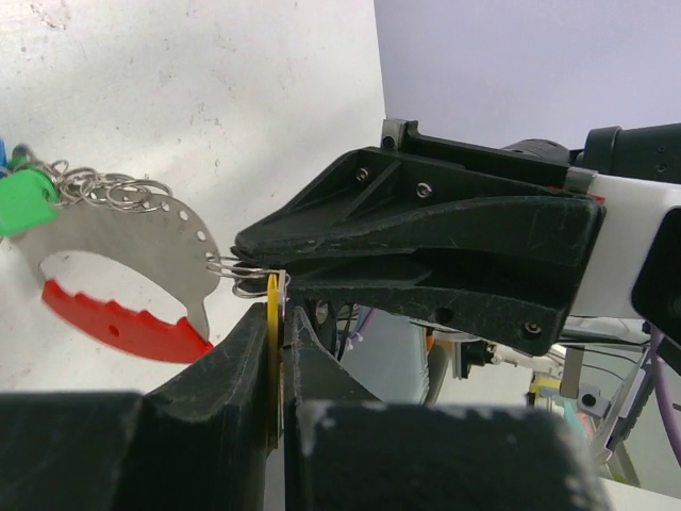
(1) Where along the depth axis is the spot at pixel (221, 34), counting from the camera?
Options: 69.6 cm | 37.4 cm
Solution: 37.4 cm
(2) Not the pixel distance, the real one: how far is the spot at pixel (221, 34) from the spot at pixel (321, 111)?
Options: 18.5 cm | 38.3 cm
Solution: 18.5 cm
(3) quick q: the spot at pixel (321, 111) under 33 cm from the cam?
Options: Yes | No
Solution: No
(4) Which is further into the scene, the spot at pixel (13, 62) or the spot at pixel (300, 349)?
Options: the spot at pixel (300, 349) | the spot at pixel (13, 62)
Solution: the spot at pixel (13, 62)
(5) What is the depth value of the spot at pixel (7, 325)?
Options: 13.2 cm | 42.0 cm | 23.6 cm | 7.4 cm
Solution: 23.6 cm
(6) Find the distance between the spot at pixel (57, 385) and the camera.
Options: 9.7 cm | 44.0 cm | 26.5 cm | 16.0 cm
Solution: 26.5 cm
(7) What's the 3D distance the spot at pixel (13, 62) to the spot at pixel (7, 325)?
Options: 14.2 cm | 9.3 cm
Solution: 14.2 cm
